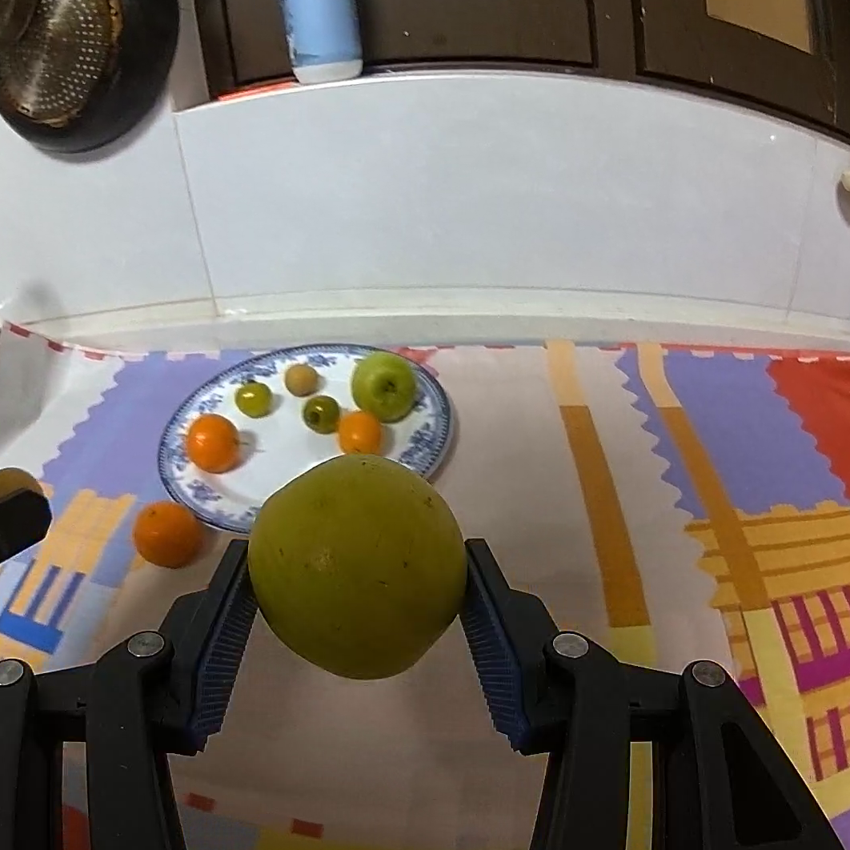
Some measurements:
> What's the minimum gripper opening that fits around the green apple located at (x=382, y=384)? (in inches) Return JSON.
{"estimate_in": 1.8}
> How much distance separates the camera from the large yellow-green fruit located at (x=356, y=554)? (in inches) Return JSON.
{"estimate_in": 3.6}
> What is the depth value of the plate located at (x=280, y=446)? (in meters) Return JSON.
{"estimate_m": 0.359}
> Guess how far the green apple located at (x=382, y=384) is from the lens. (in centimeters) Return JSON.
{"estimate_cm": 34.6}
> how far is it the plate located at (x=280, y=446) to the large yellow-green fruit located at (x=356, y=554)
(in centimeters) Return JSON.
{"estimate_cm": 27.4}
